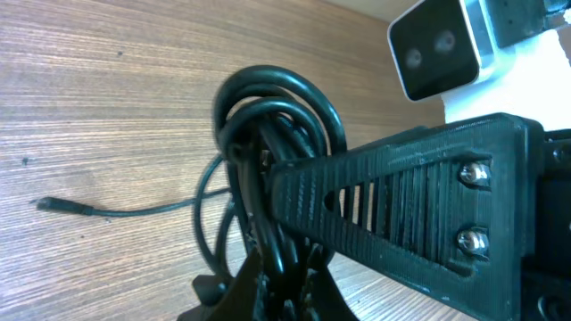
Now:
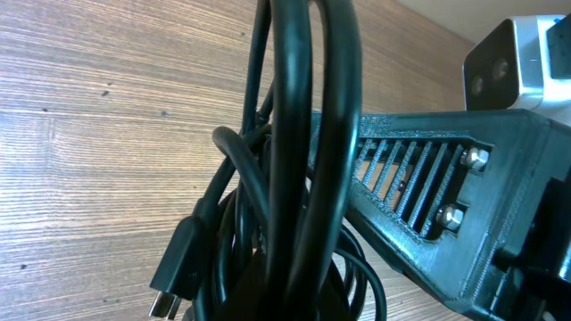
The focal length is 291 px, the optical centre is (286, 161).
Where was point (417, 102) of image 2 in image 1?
[341, 92]
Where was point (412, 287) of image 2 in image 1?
[368, 283]
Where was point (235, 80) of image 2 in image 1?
[117, 106]
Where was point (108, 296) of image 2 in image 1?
out of view
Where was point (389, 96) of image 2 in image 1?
hidden
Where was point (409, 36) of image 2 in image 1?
[321, 26]
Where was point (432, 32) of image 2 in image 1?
[346, 18]
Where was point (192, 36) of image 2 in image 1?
[51, 65]
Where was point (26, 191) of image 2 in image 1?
out of view
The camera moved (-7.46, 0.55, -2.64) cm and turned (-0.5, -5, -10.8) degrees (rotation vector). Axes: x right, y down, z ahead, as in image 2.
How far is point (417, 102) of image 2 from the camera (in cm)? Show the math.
Match in image 1: (341, 92)
Lens distortion: small
Corrected for the turn = (341, 92) rotated by (0.5, 5, 10.8) degrees = (380, 102)
Disparity in x = 380 − 417 = -37 px
Pixels from centre = 380 − 286 = 94 px
Depth = (focal length × move right − pixels from centre × move ahead) ÷ disparity = (291 × (-7.46) − 94 × (-2.64)) ÷ (-37) = (-2170.86 − (-248.16)) ÷ (-37) = -1922.7 ÷ (-37) = 52.0 cm
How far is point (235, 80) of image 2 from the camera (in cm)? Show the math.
Match in image 1: (117, 106)
Lens distortion: small
Corrected for the turn = (117, 106) rotated by (0.5, 5, 10.8) degrees = (162, 79)
Disparity in x = 162 − 235 = -73 px
Pixels from centre = 162 − 286 = -124 px
Depth = (focal length × move right − pixels from centre × move ahead) ÷ disparity = (291 × (-7.46) − (-124) × (-2.64)) ÷ (-73) = (-2170.86 − 327.36) ÷ (-73) = -2498.22 ÷ (-73) = 34.2 cm
